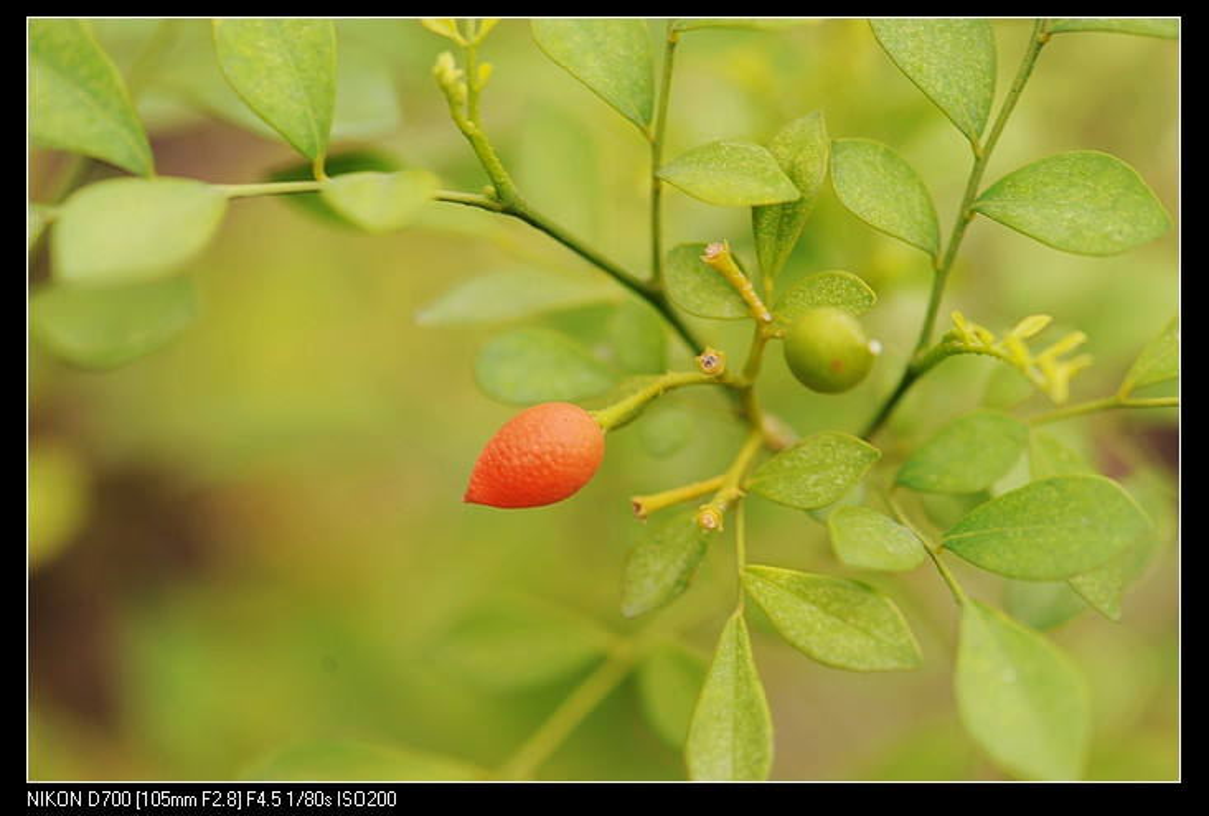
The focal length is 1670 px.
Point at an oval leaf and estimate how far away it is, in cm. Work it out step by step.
Location: (1049, 528)
Edge pixels: (942, 544), (1143, 513)
Apparent size = sqrt((1143 - 942)^2 + (544 - 513)^2) = 203 px
Actual size ≈ 2.0 cm
Distance from the camera = focal length * actual size / apparent size = 1670 * 2.0 / 203 = 16.5 cm
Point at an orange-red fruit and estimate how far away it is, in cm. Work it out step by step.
Location: (538, 457)
Edge pixels: (464, 498), (599, 426)
Apparent size = sqrt((599 - 464)^2 + (498 - 426)^2) = 153 px
Actual size ≈ 1.5 cm
Distance from the camera = focal length * actual size / apparent size = 1670 * 1.5 / 153 = 16.4 cm
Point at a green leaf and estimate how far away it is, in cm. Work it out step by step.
Location: (360, 765)
Edge pixels: (248, 769), (485, 772)
Apparent size = sqrt((485 - 248)^2 + (772 - 769)^2) = 237 px
Actual size ≈ 3.1 cm
Distance from the camera = focal length * actual size / apparent size = 1670 * 3.1 / 237 = 21.8 cm
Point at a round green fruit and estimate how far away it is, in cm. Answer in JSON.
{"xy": [828, 350], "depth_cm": 16.7}
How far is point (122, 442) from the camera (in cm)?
31.1
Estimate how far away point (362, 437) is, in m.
0.310
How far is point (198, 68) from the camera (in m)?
0.220
